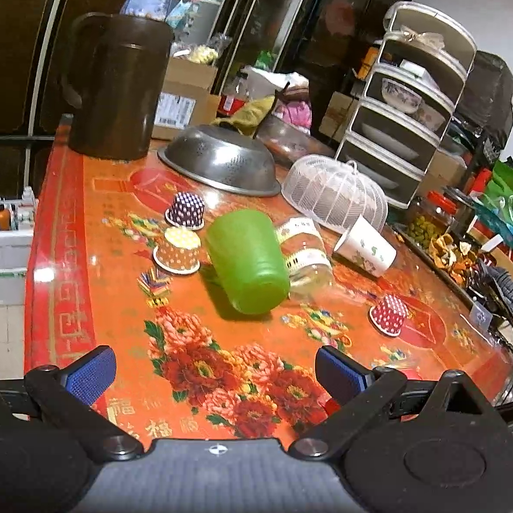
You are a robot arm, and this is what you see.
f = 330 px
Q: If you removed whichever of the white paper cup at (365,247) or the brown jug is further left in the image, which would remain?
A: The white paper cup.
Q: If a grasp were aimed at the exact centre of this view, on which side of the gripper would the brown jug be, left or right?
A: Left.
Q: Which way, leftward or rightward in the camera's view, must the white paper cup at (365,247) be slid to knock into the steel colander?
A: Leftward.
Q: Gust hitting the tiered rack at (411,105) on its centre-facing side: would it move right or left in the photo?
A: Right.
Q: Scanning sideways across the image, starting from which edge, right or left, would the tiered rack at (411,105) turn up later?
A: Left.
